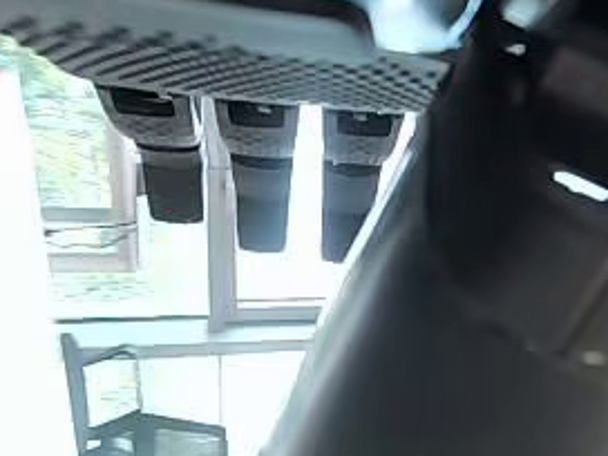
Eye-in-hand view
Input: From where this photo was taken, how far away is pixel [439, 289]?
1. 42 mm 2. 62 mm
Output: 2
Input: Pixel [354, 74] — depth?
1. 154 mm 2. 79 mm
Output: 2
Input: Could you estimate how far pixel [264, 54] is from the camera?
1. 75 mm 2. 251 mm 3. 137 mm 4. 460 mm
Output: 1
